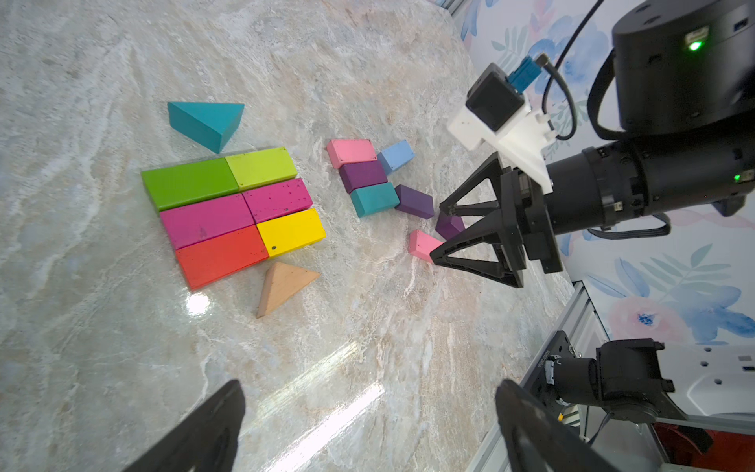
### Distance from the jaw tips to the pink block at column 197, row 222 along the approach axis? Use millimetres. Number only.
127

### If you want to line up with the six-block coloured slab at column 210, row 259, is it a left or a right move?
left

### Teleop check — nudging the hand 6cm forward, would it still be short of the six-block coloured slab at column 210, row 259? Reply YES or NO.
YES.

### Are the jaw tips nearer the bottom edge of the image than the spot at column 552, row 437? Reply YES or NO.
NO.

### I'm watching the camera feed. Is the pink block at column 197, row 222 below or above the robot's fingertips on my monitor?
Above.

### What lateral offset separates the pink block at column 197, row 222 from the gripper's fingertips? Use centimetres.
left by 13.5

